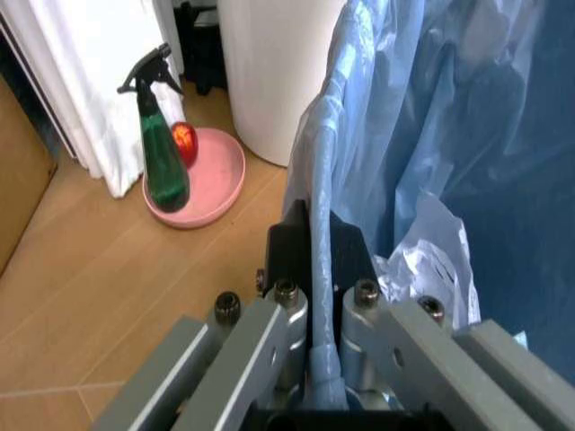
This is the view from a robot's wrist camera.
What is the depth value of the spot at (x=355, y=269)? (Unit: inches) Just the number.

3.9

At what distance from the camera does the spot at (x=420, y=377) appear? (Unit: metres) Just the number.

0.069

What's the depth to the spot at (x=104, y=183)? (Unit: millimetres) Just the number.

615

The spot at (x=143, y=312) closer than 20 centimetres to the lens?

No

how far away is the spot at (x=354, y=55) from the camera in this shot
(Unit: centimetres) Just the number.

13.0

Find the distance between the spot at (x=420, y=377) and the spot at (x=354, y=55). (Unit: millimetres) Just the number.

103

